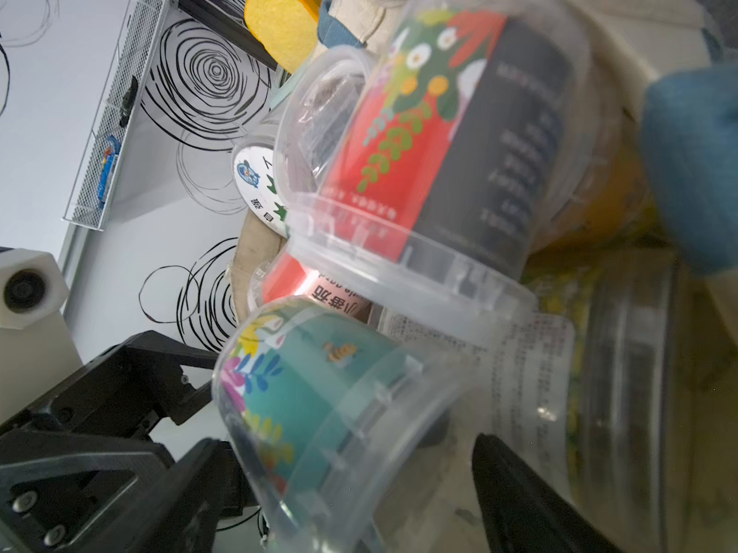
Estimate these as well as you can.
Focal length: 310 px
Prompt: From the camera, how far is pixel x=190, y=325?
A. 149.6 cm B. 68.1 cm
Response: B

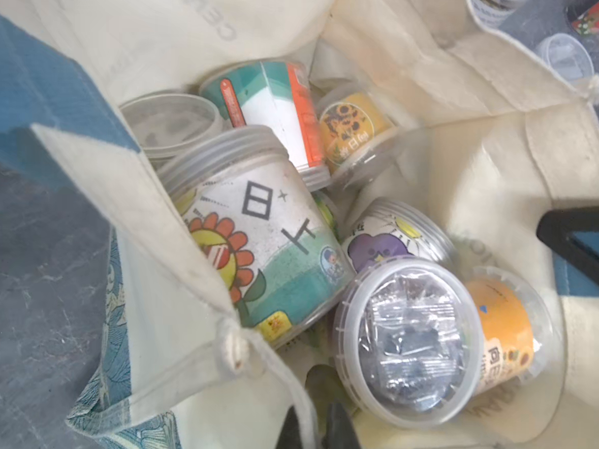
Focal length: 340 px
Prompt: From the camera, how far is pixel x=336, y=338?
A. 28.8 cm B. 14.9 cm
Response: B

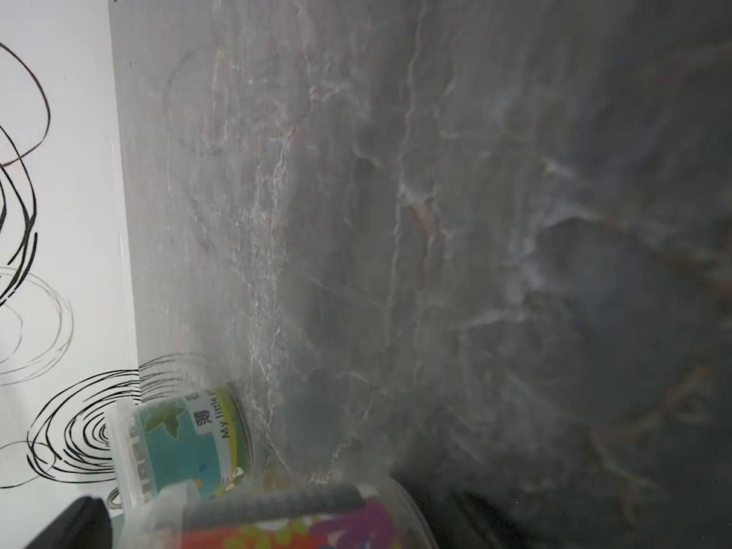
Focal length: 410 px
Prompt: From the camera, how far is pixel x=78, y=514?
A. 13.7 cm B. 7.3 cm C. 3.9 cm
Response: B

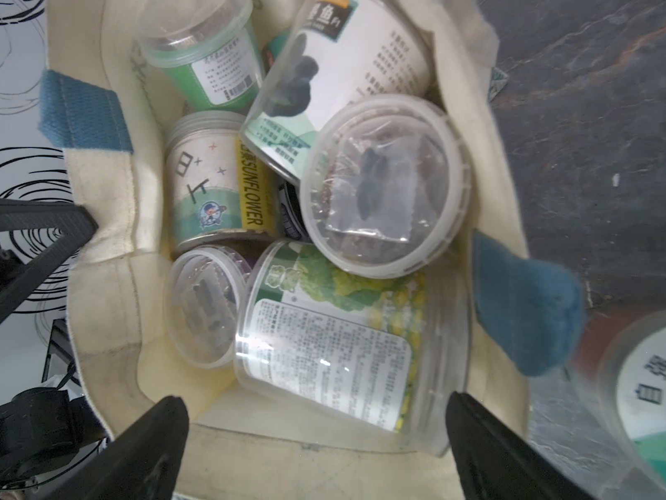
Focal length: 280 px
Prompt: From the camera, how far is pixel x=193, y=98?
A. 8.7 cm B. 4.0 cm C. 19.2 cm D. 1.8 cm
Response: C

